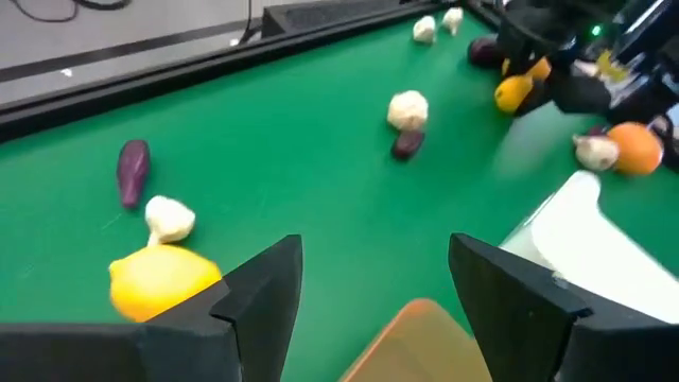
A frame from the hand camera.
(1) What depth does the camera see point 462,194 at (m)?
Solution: 0.381 m.
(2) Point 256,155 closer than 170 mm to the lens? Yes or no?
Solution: No.
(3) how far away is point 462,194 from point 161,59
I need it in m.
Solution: 1.611 m.
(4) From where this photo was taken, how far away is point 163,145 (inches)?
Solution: 12.0 in.
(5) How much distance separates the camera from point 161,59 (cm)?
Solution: 153.6 cm.
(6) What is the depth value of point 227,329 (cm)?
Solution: 5.6 cm.
